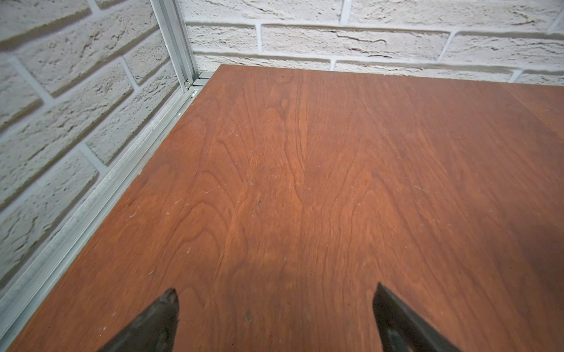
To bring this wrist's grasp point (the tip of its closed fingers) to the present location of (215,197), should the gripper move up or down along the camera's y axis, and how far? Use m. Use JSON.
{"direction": "up", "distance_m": 0.037}

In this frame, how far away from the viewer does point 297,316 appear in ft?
0.47

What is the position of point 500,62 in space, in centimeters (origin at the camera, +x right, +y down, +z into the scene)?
(39.1, -19.9, 34.3)

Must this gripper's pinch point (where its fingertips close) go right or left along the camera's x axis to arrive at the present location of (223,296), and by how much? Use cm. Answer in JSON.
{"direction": "left", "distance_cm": 4.1}

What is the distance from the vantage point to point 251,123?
290 mm

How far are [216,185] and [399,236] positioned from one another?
190 millimetres

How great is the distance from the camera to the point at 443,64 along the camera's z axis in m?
0.36

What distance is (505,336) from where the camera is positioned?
0.14 m

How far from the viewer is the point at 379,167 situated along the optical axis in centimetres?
23.2

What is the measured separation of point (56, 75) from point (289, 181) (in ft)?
0.90

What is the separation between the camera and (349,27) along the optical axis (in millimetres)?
340

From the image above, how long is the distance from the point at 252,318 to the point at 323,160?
17.0cm

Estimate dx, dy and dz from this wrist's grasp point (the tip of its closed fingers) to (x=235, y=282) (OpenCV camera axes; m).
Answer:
(-0.033, 0.024, 0.066)

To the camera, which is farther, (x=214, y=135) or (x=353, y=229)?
(x=214, y=135)

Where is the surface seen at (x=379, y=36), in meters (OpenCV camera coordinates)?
(0.180, -0.241, 0.343)

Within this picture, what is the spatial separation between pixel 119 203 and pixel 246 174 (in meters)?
0.14

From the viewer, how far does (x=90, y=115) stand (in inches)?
9.82

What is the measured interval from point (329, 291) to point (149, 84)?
0.40 m

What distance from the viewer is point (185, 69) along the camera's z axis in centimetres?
40.1

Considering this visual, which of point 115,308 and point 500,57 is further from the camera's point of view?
point 500,57

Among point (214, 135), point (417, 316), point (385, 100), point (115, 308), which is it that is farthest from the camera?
point (385, 100)

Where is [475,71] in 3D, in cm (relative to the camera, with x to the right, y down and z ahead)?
(36.0, -19.1, 35.6)

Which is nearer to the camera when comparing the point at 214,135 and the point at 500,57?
the point at 214,135

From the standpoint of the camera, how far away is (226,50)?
39.1cm

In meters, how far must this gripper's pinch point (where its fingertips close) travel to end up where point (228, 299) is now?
0.08

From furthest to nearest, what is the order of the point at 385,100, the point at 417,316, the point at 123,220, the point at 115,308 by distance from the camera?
the point at 385,100 > the point at 123,220 > the point at 115,308 > the point at 417,316

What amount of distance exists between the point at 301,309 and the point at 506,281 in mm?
166
